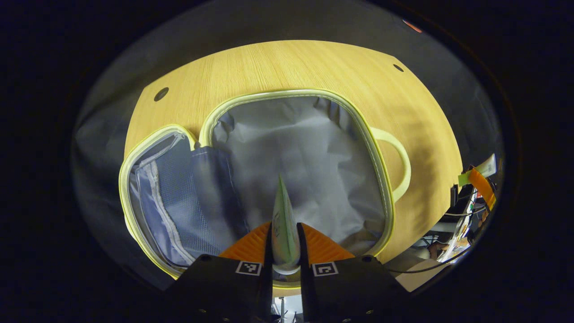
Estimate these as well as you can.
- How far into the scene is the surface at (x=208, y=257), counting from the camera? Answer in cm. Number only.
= 6.1
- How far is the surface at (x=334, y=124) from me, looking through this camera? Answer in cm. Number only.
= 23.7
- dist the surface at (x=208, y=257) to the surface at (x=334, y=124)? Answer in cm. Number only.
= 26.6
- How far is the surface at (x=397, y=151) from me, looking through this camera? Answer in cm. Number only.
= 26.2
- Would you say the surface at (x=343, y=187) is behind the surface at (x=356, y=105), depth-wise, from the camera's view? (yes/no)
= no
